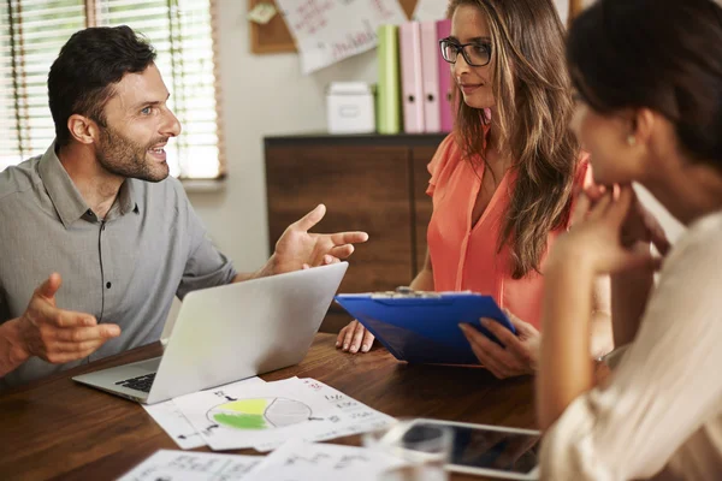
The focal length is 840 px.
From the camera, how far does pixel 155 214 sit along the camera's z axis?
6.78 ft

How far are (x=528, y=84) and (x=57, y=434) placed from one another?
3.89 feet

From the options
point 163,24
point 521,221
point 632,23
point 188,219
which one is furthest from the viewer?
point 163,24

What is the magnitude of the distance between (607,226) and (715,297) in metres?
0.22

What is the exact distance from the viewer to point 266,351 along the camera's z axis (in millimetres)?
1468

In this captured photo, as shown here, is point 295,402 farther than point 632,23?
Yes

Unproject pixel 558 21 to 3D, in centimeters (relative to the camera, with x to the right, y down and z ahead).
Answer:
(44, -49, 186)

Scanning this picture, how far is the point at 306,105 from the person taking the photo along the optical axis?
3654 mm

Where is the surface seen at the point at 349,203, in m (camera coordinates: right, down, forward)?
(-0.04, -0.14, 3.13)

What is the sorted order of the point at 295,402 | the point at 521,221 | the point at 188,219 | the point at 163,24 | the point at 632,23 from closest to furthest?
the point at 632,23 → the point at 295,402 → the point at 521,221 → the point at 188,219 → the point at 163,24

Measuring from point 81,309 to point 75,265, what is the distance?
101 millimetres

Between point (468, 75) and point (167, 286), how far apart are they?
88cm

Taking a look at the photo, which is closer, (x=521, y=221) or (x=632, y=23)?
(x=632, y=23)

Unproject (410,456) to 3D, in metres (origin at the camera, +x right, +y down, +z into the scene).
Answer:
(0.05, 0.23, 0.88)

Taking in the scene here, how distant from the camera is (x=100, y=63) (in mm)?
1991

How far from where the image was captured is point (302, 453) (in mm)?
1114

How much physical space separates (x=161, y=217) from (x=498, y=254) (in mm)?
829

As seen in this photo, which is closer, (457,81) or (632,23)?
(632,23)

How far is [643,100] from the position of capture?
37.5 inches

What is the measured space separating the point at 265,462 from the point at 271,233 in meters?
2.27

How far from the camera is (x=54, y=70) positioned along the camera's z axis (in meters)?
2.00

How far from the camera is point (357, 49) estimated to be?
3.48 m

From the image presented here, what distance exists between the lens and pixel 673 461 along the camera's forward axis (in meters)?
1.01
